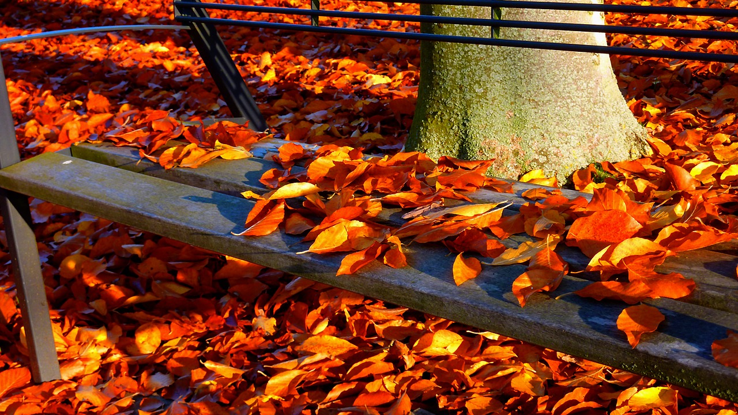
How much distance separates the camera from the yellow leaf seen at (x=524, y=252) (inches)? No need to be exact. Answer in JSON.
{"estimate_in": 42}

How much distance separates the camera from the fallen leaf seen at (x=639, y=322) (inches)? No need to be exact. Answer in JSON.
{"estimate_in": 36}

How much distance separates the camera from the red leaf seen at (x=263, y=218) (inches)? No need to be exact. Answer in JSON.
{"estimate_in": 47}

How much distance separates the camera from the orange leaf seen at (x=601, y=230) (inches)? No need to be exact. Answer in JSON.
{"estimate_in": 42}

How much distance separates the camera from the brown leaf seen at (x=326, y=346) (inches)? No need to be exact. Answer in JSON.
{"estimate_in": 55}

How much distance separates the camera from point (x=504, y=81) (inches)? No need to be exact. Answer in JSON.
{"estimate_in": 66}

